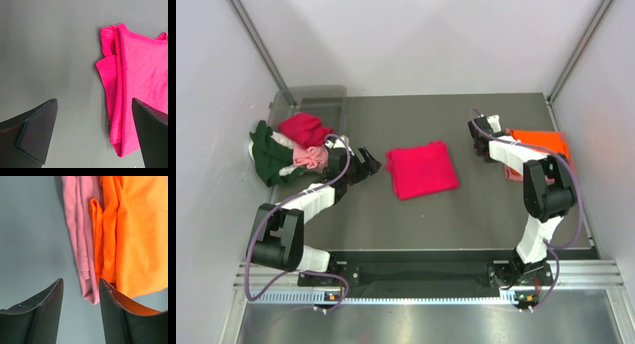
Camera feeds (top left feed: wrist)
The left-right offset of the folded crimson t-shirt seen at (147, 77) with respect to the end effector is 10.3 cm to the right.
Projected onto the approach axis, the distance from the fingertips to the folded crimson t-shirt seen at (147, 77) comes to 9.9 cm.
